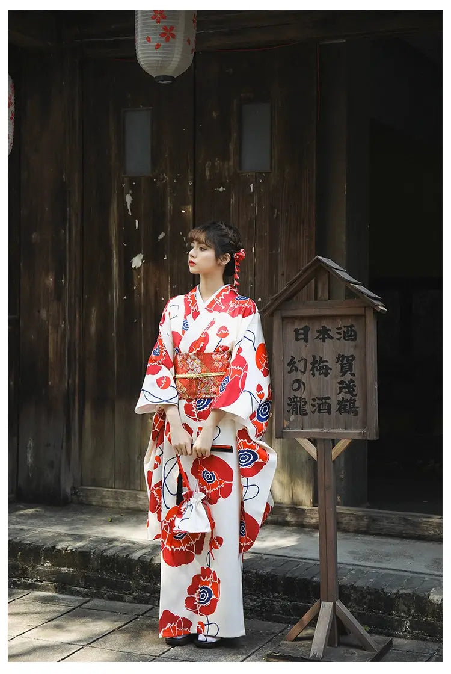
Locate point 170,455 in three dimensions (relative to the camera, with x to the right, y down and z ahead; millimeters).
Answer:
(-289, 621, 4777)

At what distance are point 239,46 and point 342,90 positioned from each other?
769 millimetres

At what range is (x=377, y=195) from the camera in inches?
414

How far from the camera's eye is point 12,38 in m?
6.30

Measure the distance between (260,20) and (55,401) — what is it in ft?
9.82

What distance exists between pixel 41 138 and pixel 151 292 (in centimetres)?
141

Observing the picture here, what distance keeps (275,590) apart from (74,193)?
10.4 ft

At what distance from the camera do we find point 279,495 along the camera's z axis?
6105 mm

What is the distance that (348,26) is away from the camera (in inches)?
227

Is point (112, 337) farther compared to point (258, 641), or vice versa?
point (112, 337)

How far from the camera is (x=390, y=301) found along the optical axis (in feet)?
33.7

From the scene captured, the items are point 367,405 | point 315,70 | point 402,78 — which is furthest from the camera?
point 402,78

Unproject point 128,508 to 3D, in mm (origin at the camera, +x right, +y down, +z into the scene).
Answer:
(-686, 1220, 6465)

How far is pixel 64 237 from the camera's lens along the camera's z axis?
6.54 metres

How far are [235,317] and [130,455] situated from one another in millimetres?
2204

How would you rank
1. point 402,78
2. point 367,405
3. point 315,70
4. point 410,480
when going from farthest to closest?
point 402,78
point 410,480
point 315,70
point 367,405

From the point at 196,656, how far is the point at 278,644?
0.46 m

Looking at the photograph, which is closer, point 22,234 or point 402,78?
point 22,234

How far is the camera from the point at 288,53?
599cm

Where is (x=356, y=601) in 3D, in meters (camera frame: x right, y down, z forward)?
(0.69, 1.40, 4.82)

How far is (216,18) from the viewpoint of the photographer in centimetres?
605

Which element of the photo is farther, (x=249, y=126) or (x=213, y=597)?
(x=249, y=126)

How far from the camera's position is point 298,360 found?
4441mm
